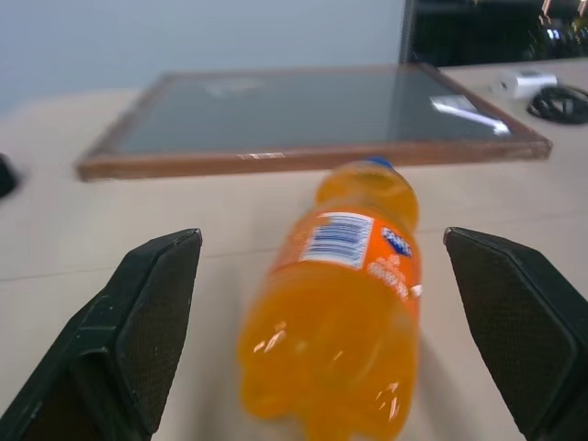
### Tell me how far into the scene pixel (195, 161) sits, measured from the camera. Answer in inches. Digits only.
10.3

### Please compute the straight-line distance between pixel (308, 315) and pixel (265, 179). Answer in inches. Digits only.
6.6

### Between pixel (265, 179) and pixel (308, 315), which is at greater depth?
pixel (265, 179)

### How far into the scene is pixel (305, 174), counting from the camera, in inches? Digits only.
10.4

### which one closer to camera, pixel (443, 418) or pixel (187, 292)?
pixel (187, 292)

### Estimate, in the real 3D scene, the distance from pixel (86, 317) to pixel (195, 161). Answer in inches. Digits only.
8.4

### Is pixel (86, 317) less than 1in from the camera? True or false?
false

### Estimate the true distance between pixel (305, 174) and pixel (187, 292). Answer in inches. Digits only.
7.4

